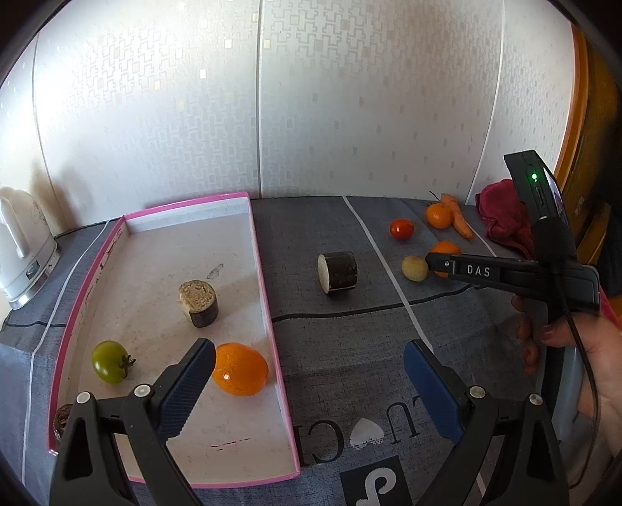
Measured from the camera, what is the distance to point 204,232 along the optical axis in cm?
26.9

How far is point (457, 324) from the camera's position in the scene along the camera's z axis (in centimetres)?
18.8

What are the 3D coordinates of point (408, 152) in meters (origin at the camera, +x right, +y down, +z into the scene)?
(0.155, -0.184, 0.314)

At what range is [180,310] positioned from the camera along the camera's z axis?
188 mm

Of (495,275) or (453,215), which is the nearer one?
(495,275)

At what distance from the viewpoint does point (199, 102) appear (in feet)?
0.72

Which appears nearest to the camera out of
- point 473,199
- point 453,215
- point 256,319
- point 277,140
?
point 256,319

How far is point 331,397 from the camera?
0.14 meters

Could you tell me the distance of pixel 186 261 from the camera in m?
0.23

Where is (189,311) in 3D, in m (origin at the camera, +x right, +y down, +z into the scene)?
(-0.089, 0.030, 0.161)

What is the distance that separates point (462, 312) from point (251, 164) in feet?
1.03

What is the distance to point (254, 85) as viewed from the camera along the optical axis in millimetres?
222

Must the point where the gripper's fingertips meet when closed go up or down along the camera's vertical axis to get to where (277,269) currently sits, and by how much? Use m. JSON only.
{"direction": "up", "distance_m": 0.036}

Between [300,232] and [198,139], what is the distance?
18.9 cm

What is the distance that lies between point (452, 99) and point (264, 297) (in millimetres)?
395

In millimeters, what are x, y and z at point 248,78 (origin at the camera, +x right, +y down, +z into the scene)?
(-74, -235, 213)

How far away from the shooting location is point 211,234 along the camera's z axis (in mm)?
266

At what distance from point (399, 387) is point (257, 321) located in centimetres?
12.2

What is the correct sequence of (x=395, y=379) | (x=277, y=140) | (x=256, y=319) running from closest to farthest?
1. (x=395, y=379)
2. (x=256, y=319)
3. (x=277, y=140)

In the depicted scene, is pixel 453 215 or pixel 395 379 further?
pixel 453 215

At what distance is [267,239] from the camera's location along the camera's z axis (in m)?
0.26

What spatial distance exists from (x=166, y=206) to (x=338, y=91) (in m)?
0.27

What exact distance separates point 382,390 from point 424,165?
346 millimetres

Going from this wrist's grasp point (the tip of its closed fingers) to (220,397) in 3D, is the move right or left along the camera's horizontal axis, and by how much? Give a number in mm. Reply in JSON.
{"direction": "left", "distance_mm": 60}

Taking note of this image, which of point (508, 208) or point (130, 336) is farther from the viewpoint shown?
point (508, 208)

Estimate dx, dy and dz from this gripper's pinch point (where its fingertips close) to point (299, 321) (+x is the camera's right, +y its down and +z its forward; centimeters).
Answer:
(-0.7, 0.6, 5.8)

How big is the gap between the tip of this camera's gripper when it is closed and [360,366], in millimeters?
61
